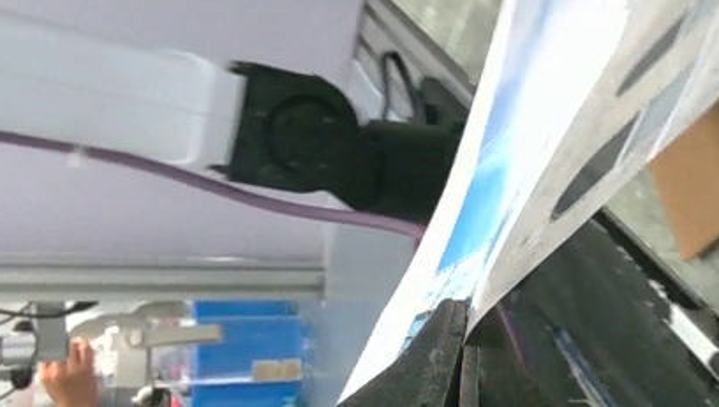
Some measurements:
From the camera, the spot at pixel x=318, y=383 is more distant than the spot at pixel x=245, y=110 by 39.6 cm.
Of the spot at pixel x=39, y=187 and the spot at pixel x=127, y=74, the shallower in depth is the spot at pixel x=127, y=74.
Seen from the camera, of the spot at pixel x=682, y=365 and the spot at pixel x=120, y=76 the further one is the spot at pixel x=120, y=76.
